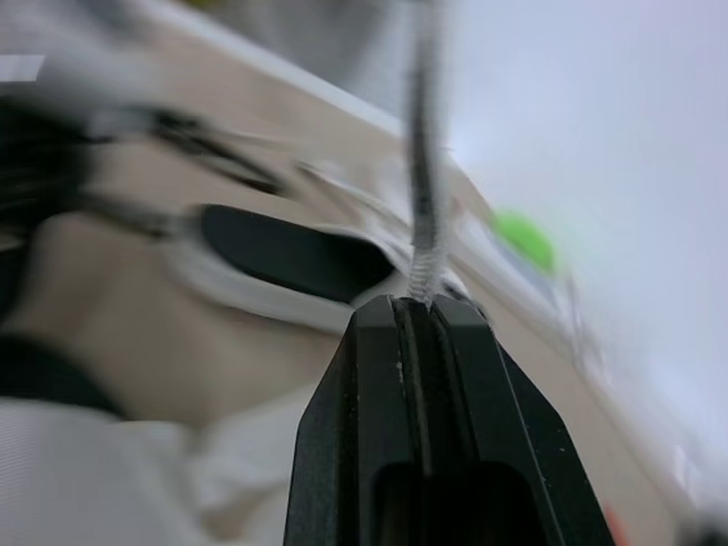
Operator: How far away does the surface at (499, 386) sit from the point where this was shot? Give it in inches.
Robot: Approximately 2.6in.
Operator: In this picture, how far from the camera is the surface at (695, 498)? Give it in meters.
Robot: Approximately 0.437m.
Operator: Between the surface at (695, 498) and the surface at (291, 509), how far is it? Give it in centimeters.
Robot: Approximately 51.0cm.
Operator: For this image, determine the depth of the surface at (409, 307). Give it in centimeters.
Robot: Approximately 8.4cm.
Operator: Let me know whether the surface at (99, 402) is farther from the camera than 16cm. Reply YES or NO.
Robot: YES.
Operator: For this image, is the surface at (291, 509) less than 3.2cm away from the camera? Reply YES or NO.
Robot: NO.
